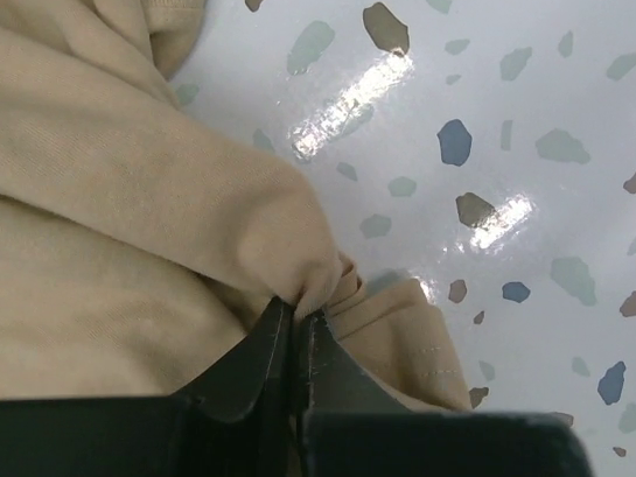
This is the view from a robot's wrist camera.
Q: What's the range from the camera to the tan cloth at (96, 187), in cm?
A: about 13.4 cm
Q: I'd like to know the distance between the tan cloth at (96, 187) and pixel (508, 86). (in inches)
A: about 5.4 in
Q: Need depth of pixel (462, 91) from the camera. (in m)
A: about 0.156 m
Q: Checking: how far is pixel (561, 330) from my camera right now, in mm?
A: about 160 mm
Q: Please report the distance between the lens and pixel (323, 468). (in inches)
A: about 1.2 in
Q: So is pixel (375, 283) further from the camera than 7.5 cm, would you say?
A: yes
